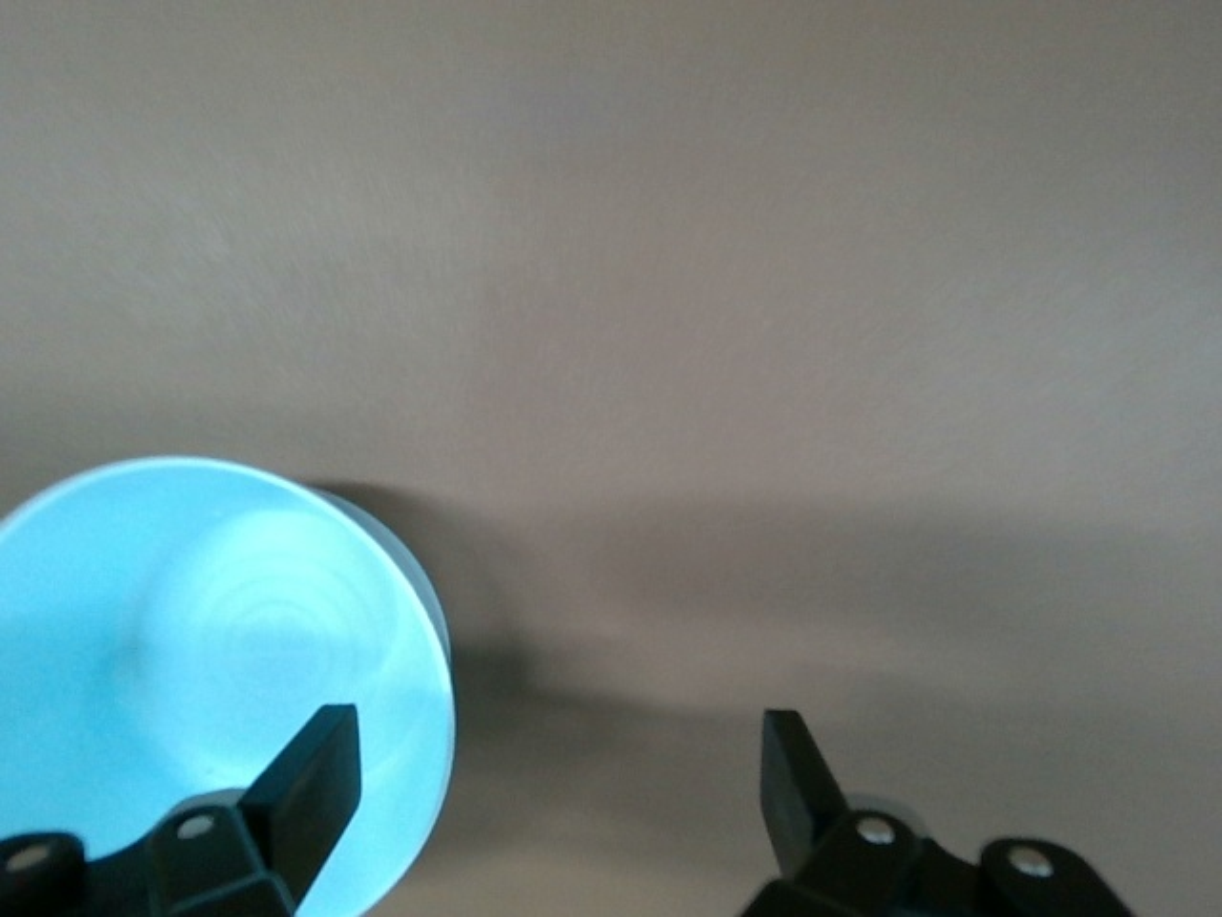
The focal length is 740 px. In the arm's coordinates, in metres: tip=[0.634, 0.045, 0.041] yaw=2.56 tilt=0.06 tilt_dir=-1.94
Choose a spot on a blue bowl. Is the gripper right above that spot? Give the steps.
Blue bowl: pixel (193, 602)
Going straight down, the gripper lands at: (578, 663)
Error right in the image ≈ -0.106 m
Error up in the image ≈ 0.020 m
Image right, in the arm's axes = (cos(yaw), sin(yaw)) = (cos(2.56), sin(2.56)) = (-0.836, 0.549)
Image up, in the arm's axes = (-sin(yaw), cos(yaw)) = (-0.549, -0.836)
Move = error right × image right + error up × image up = -0.106 × (-0.836, 0.549) + 0.020 × (-0.549, -0.836) = (0.078, -0.075) m
Target = tip + move = (0.634, 0.045) + (0.078, -0.075) = (0.712, -0.030) m
Length of the move = √(0.078² + (-0.075)²) = 0.108 m
Lined up (within 0.02 m)? 0.108 ≥ 0.02, so no
